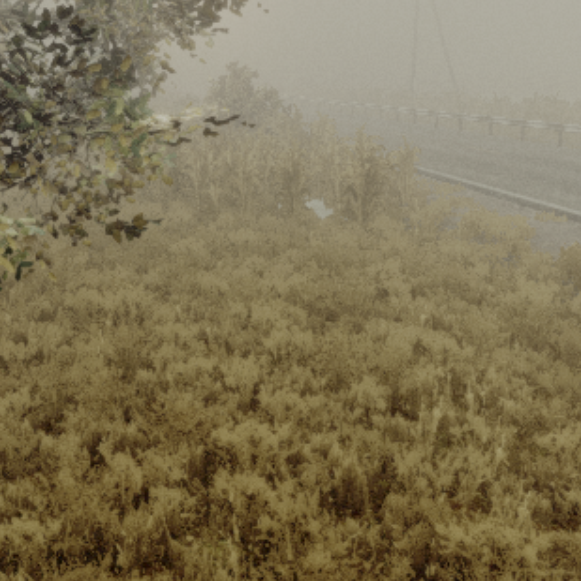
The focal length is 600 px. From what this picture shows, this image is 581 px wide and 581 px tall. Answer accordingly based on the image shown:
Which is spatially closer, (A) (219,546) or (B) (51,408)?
(A) (219,546)

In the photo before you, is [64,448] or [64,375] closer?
[64,448]

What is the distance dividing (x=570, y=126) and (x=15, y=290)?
22158 mm

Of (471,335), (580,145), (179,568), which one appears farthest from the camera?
(580,145)

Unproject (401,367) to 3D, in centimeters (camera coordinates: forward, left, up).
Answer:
(735, -115, -78)

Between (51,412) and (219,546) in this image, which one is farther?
(51,412)

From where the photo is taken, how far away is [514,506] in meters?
5.34

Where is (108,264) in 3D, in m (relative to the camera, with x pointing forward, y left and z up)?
(10.56, 3.30, 0.47)

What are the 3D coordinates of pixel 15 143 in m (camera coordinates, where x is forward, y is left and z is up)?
(25.75, 12.84, 6.79)

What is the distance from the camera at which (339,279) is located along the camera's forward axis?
9.84m

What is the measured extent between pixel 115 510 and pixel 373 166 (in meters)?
9.94

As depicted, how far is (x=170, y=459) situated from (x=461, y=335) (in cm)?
438

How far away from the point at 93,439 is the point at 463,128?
30.0 meters

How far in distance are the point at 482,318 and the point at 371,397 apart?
8.09 ft

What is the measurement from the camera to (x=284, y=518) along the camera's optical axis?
4526mm

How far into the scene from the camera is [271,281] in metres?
9.32

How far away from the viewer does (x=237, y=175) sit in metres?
14.0

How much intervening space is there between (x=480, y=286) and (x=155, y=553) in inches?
261

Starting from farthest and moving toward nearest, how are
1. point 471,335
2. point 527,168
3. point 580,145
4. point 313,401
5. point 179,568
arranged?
point 580,145 > point 527,168 > point 471,335 > point 313,401 > point 179,568

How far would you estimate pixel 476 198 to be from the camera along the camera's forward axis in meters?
16.5

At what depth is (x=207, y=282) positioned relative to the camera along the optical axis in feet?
30.0

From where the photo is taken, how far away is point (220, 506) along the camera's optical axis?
5.40m
